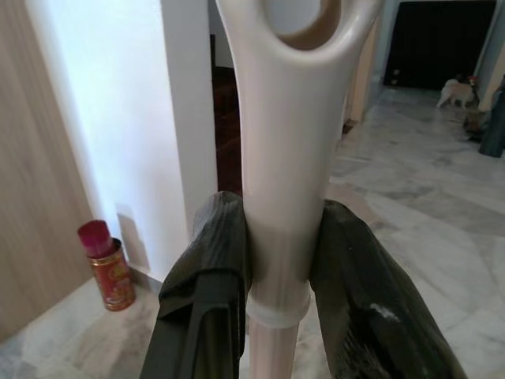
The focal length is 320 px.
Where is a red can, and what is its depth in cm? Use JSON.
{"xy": [106, 264], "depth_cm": 93.3}
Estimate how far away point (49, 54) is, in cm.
83.3
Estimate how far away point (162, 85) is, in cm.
66.7
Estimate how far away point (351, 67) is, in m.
0.061
